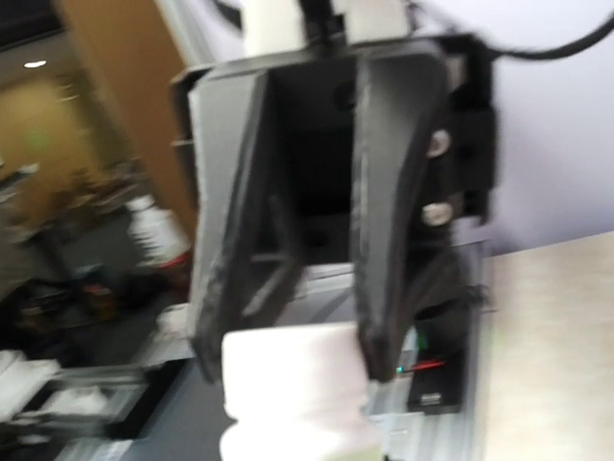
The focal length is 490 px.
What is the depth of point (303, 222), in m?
0.146
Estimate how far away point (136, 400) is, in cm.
69.9
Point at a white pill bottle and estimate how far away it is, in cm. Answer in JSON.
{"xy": [295, 379], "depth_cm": 7.3}
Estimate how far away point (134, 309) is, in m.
3.036
